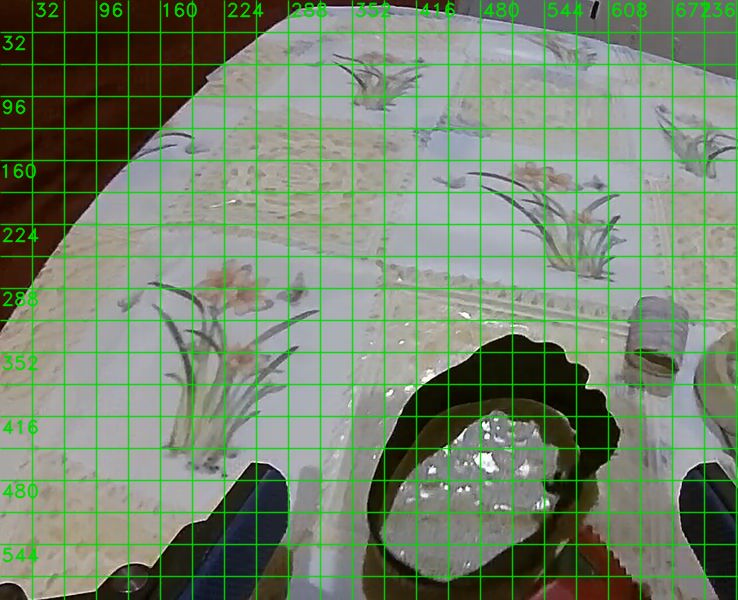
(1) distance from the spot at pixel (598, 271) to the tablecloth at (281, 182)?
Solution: 0.141 m
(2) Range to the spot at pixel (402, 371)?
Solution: 0.165 m
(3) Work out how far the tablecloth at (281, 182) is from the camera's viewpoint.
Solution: 0.230 m
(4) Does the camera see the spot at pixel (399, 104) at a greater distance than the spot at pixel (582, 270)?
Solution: Yes
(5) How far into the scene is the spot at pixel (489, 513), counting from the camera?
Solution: 0.134 m
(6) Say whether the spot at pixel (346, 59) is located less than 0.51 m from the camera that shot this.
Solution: Yes
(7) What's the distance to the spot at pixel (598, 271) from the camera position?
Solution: 0.190 m
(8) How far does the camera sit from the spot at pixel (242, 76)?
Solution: 0.307 m
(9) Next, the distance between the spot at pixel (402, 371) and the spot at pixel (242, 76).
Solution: 0.237 m
